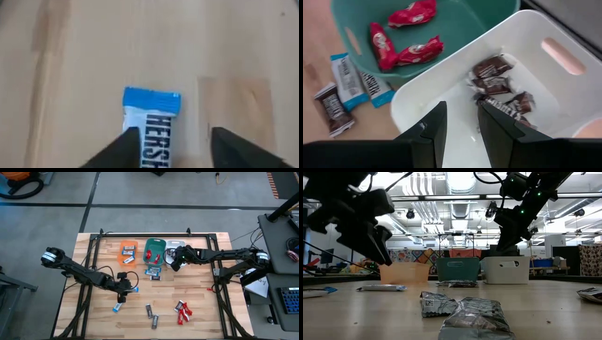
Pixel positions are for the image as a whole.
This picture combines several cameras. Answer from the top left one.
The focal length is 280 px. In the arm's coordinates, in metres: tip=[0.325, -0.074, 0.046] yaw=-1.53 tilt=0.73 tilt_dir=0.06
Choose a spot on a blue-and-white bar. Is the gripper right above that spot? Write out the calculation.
Blue-and-white bar: at (153, 164)
Where the gripper would land: (171, 155)
Gap right in the picture ≈ -0.010 m
Gap up in the picture ≈ -0.006 m
Picture right, in the arm's axes = (cos(yaw), sin(yaw)) = (cos(-1.53), sin(-1.53)) = (0.041, -0.999)
Picture up, in the arm's axes = (-sin(yaw), cos(yaw)) = (0.999, 0.041)
Move = gap right * picture right + gap up * picture up = -0.010 * (0.041, -0.999) + (-0.006) * (0.999, 0.041) = (-0.006, 0.010) m
Target = tip + move = (0.325, -0.074) + (-0.006, 0.010) = (0.319, -0.064) m
Length of the move = sqrt((-0.006)^2 + 0.010^2) = 0.012 m
Lined up (within 0.02 m)? 0.012 < 0.02, so yes
